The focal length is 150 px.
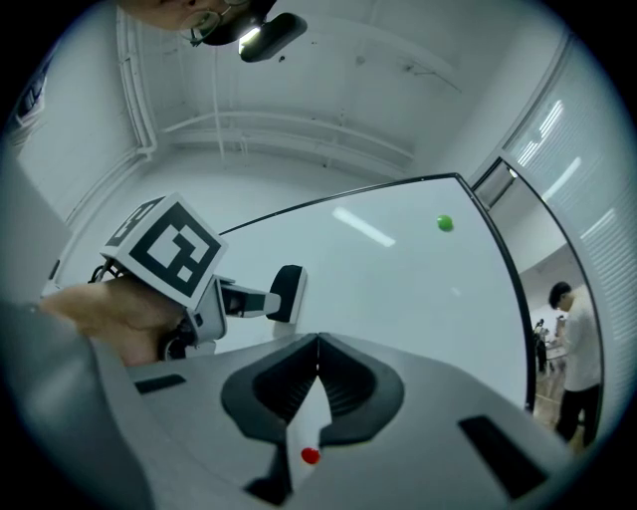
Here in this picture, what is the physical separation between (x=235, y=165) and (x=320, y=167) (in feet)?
3.792

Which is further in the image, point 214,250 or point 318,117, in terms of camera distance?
point 318,117

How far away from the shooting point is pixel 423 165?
1453 mm

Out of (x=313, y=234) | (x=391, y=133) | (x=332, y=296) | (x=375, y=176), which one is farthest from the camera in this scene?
(x=375, y=176)

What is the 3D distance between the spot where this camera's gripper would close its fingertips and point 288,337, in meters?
0.155

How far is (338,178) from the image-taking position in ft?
6.497

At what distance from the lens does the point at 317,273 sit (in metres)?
0.284

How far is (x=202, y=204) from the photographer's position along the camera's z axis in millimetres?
1231

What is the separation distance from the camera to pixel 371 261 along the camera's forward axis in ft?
0.823

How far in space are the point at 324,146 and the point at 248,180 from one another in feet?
3.289

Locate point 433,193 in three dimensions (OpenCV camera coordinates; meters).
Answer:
(0.248, -0.134, 0.270)

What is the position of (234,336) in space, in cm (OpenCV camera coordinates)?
(-18.4, 17.5, 27.6)

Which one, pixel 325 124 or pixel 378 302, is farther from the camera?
pixel 325 124

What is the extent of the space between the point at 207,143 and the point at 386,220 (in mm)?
2529

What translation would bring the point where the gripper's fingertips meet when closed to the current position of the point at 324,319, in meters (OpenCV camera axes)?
(0.015, 0.049, 0.122)

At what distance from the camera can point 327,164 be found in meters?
1.996

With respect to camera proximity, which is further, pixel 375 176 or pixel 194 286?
pixel 375 176

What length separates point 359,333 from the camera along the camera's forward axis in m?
0.196

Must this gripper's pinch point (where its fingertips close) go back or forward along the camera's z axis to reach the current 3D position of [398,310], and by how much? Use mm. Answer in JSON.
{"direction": "forward", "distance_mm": 85}

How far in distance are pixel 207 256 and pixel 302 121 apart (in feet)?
6.841

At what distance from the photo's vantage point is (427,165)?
1.384m

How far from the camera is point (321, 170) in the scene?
1.963 m

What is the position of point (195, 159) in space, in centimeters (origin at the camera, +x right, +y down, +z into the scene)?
(-162.7, -124.7, 144.2)

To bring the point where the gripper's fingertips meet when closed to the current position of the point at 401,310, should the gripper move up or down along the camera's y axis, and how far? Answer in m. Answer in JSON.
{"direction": "down", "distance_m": 0.025}

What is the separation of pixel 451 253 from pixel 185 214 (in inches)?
12.75

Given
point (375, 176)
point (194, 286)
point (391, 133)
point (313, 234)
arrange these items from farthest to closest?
point (375, 176) > point (391, 133) > point (313, 234) > point (194, 286)

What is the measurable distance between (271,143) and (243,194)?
29.87 inches
